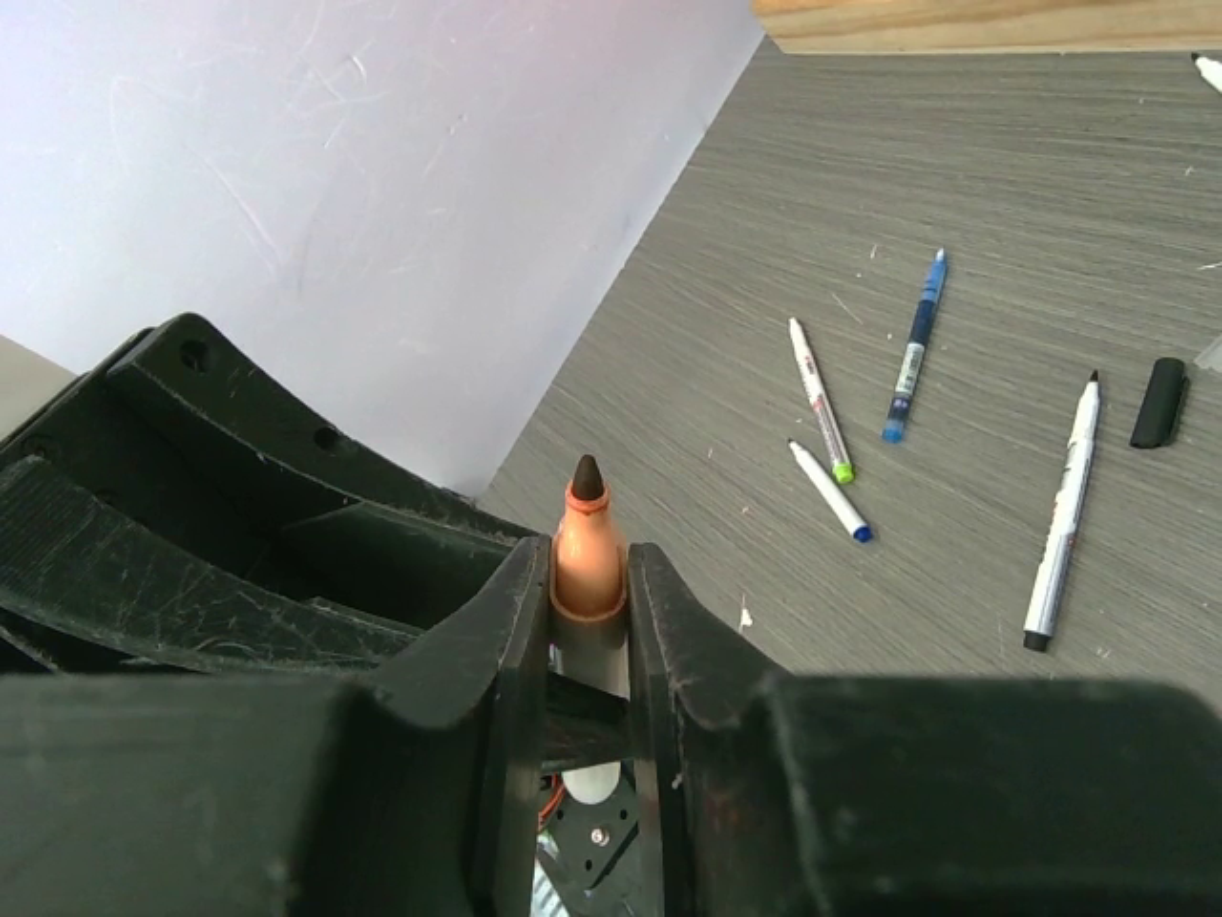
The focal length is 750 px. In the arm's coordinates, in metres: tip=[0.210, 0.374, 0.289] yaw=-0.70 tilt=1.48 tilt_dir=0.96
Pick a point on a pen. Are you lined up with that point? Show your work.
Pen: at (919, 339)
Spot straight below the gripper: (1049, 758)
Gap right in the image: about 0.003 m
Gap up in the image: about 0.223 m
Image right, in the arm's axes = (cos(yaw), sin(yaw)) = (cos(-0.70), sin(-0.70)) = (0.765, -0.644)
Image up, in the arm's axes = (-sin(yaw), cos(yaw)) = (0.644, 0.765)
Move = gap right * image right + gap up * image up = 0.003 * (0.765, -0.644) + 0.223 * (0.644, 0.765) = (0.146, 0.169) m
Goal = tip + move = (0.210, 0.374) + (0.146, 0.169) = (0.356, 0.543) m
Distance to move = sqrt(0.146^2 + 0.169^2) = 0.223 m
Lined up (within 0.02 m)? 0.223 >= 0.02, so no
